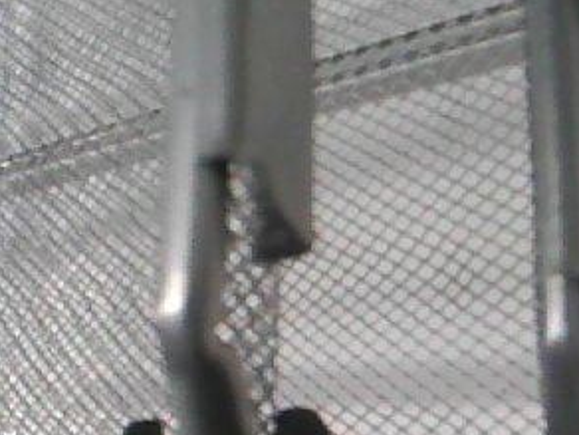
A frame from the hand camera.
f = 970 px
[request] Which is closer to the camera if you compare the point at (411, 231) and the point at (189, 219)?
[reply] the point at (189, 219)
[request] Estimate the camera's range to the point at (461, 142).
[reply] about 0.217 m
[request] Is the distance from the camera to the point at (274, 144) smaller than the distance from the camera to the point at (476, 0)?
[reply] yes
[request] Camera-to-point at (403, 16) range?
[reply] about 0.230 m
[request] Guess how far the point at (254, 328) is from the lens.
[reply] about 0.238 m
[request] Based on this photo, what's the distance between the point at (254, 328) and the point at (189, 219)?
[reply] about 0.157 m
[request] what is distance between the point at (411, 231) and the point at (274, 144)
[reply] about 0.142 m
